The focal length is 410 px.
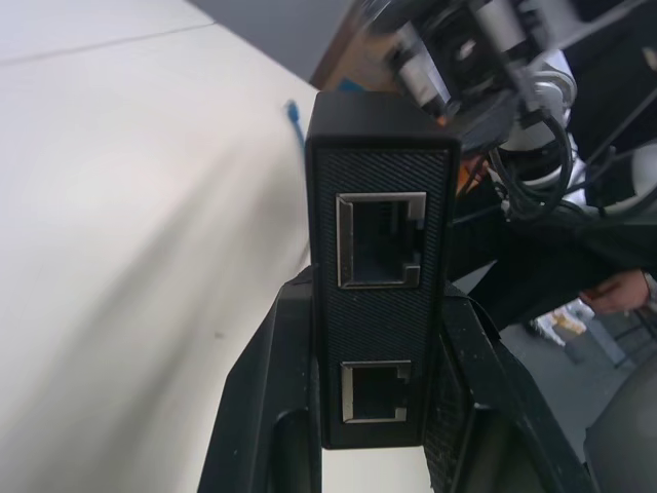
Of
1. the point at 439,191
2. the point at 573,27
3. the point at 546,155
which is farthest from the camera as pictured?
the point at 546,155

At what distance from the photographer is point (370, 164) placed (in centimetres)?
6.1

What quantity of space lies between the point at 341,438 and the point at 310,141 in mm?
54

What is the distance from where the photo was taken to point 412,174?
2.39 inches

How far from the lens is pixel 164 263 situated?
23.7 centimetres

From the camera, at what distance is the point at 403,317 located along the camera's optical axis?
0.067 m

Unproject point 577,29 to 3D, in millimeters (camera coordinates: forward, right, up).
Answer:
(158, 99, 87)

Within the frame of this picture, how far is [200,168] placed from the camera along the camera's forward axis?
318 mm

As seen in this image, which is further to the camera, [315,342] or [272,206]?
[272,206]

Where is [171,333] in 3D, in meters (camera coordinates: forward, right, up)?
(0.210, -0.082, -0.044)

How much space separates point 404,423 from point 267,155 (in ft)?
1.133

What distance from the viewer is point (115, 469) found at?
0.510 ft

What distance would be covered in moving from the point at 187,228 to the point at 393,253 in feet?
0.745

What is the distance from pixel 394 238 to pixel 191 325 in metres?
0.183

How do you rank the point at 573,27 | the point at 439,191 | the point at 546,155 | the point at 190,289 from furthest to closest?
the point at 546,155
the point at 190,289
the point at 573,27
the point at 439,191

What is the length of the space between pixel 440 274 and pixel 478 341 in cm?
1.3

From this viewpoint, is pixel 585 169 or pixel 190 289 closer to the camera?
pixel 190 289

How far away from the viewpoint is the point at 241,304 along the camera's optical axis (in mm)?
248

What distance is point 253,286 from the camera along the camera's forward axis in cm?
26.4

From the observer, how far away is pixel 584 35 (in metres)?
0.162

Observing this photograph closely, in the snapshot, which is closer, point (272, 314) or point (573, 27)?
point (272, 314)

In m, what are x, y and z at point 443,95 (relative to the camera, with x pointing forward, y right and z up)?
(0.159, 0.046, 0.061)
